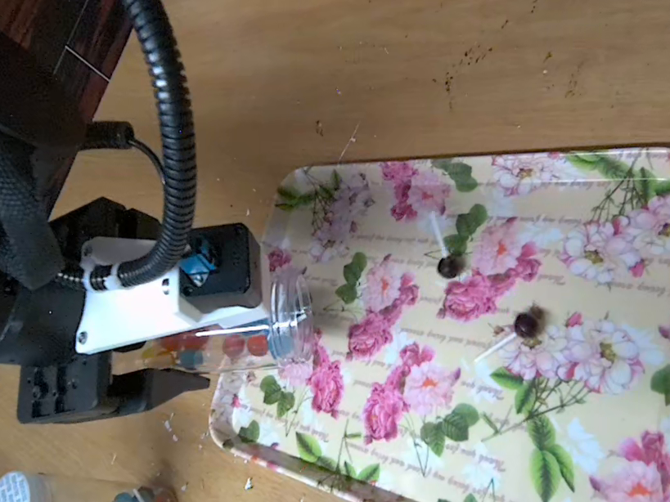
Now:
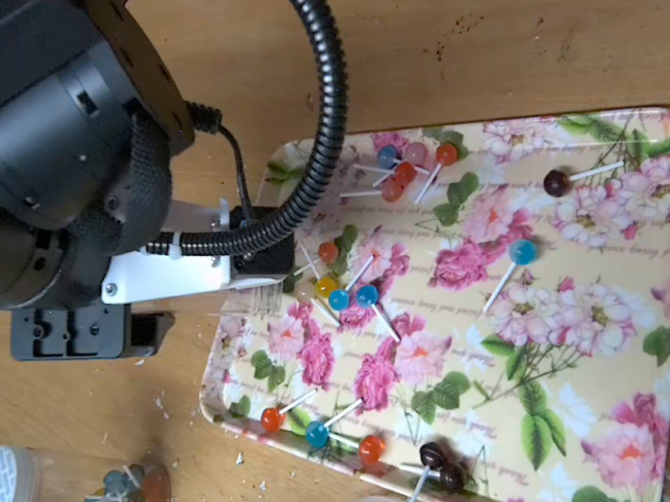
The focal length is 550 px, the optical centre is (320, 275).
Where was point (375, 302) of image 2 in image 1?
[385, 331]
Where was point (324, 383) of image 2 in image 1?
[333, 411]
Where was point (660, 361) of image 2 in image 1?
[668, 400]
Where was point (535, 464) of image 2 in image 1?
[544, 499]
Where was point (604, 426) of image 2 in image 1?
[612, 463]
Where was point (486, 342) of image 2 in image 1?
[495, 374]
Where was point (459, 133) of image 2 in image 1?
[467, 165]
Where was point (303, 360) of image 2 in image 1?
[312, 386]
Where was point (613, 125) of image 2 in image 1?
[620, 163]
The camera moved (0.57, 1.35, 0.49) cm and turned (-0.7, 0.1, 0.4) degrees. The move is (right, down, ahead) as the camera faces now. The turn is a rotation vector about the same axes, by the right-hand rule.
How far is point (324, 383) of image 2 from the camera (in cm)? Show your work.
Same point in image 1: (333, 411)
Lens distortion: small, but non-square pixels can throw off triangulation
Depth by eye ≈ 36.0 cm
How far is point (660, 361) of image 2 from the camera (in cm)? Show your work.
Same point in image 1: (668, 400)
Lens distortion: small, but non-square pixels can throw off triangulation
Depth by eye ≈ 25.6 cm
